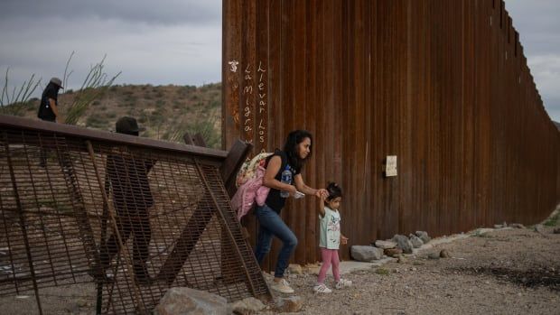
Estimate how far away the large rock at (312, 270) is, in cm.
786.1
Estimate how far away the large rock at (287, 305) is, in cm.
578.5
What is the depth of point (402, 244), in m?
9.789
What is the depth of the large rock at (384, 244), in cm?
935.2
